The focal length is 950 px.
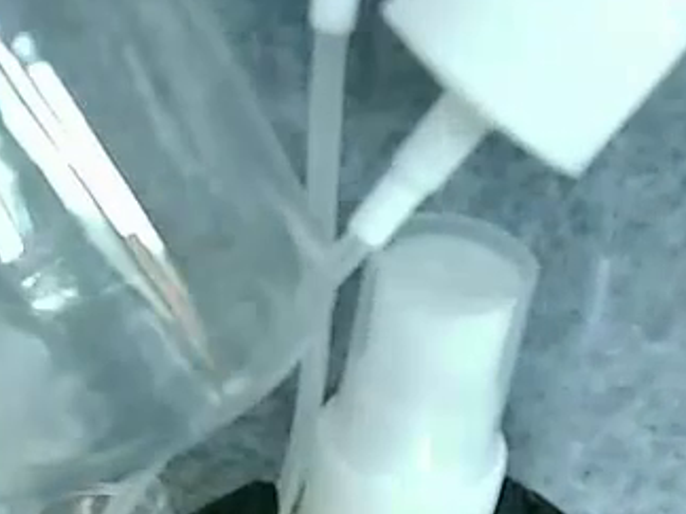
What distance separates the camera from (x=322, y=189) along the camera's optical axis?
0.105m

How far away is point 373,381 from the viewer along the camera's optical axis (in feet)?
0.317

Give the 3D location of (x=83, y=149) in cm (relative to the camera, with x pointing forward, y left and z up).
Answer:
(10.0, 2.7, 1.1)

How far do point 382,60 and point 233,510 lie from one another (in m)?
0.056

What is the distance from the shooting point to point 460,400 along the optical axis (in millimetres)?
95

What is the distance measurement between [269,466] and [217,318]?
1.07 inches

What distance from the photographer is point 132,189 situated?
10.2 cm

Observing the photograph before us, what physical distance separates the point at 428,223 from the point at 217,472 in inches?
1.90

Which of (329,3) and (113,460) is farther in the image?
(113,460)

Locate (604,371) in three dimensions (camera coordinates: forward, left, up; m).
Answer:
(0.114, -0.031, -0.014)

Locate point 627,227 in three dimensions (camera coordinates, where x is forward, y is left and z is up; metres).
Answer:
(0.105, -0.031, 0.003)

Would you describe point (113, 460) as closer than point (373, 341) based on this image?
No

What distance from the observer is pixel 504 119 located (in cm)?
8.2

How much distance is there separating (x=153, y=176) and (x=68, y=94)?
1.2cm

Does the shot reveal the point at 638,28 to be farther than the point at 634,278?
No

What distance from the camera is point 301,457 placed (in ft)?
0.408

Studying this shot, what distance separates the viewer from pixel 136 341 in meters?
0.111

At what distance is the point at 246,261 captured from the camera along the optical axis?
0.106 m

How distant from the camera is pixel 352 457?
101 mm

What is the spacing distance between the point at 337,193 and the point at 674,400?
0.159ft
